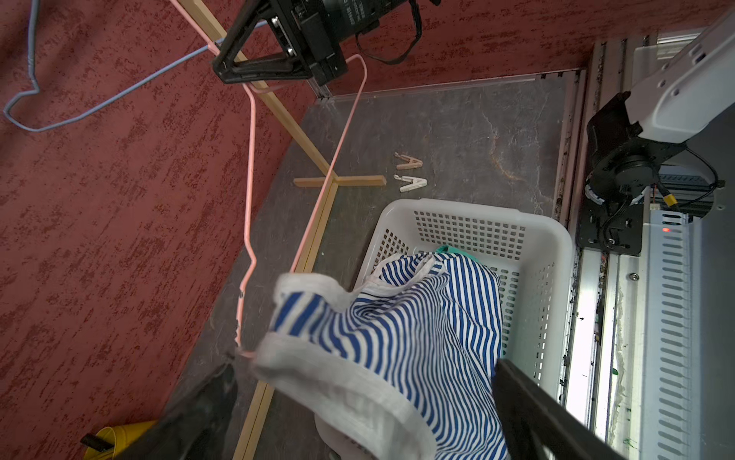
Query: Given the spot at 629,46 and the spot at 387,86, return the one closer to the camera.
Result: the spot at 629,46
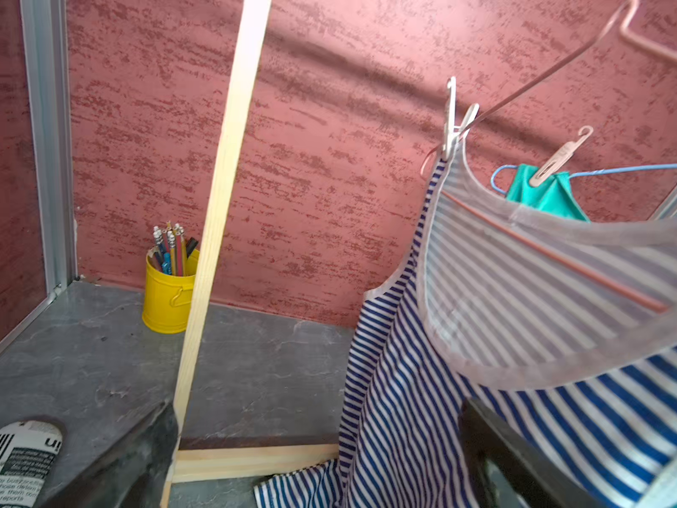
Query: Given the spot at 6,491 and the spot at 174,50, return the one closer to the camera.
Result: the spot at 6,491
